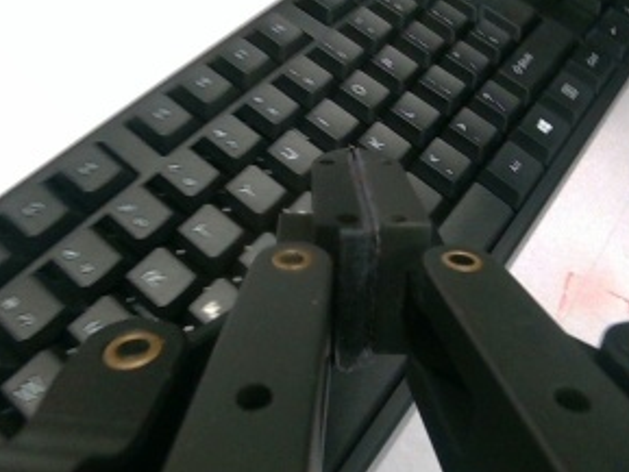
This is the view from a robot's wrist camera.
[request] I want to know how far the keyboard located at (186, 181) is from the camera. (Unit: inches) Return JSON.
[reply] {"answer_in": 5.6}
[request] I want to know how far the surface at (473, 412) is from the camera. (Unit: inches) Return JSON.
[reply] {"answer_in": 2.4}
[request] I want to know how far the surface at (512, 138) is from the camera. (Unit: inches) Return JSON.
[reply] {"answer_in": 6.5}
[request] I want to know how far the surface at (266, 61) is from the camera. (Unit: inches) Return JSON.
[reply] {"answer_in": 6.6}
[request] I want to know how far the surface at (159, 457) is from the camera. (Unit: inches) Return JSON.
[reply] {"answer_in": 2.1}
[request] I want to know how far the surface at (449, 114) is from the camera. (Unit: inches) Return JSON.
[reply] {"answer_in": 6.7}
